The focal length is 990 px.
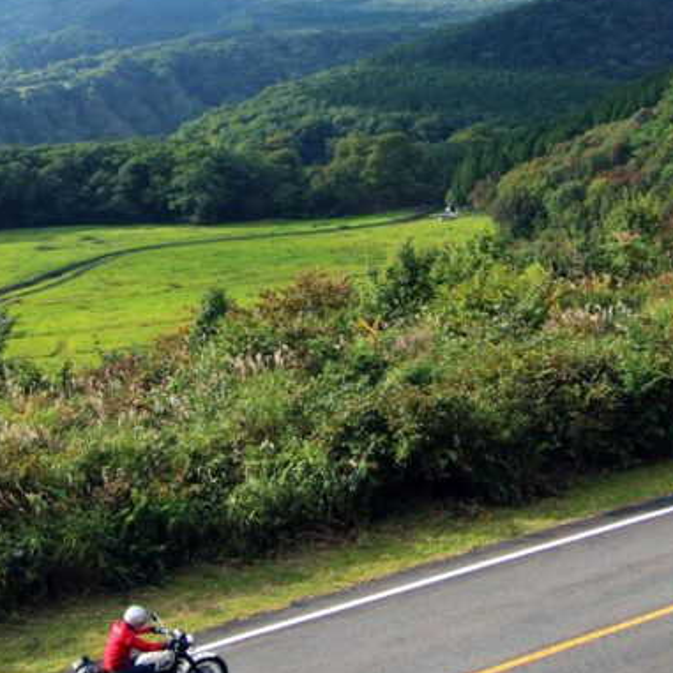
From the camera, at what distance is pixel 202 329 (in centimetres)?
2922

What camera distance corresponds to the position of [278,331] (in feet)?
69.0

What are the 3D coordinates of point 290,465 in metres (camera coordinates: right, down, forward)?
(-0.68, 1.89, 14.50)

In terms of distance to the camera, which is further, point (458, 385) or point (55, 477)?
point (458, 385)

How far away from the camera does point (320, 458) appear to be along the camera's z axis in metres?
14.4

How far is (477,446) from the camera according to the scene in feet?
50.5

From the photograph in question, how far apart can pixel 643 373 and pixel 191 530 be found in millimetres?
8075

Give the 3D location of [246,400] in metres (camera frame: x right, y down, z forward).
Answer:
(-1.47, 1.03, 16.03)

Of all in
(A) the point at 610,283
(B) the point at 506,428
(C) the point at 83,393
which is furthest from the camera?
(A) the point at 610,283

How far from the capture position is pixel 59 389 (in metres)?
19.0

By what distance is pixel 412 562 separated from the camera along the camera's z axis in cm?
1357

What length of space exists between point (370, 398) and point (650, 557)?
461 cm

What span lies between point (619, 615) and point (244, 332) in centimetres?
1119

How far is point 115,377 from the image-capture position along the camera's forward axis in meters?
19.9

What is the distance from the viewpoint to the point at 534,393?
52.9 feet

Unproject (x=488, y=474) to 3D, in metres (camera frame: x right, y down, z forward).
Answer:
(2.35, 2.13, 15.45)

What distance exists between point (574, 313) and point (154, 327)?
5381cm

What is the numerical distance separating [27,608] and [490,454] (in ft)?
23.4

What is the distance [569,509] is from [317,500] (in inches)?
154

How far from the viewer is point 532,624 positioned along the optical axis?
38.8 feet

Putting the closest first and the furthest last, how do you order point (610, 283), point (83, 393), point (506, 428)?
point (506, 428)
point (83, 393)
point (610, 283)

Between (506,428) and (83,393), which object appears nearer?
(506,428)

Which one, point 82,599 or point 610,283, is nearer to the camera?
point 82,599
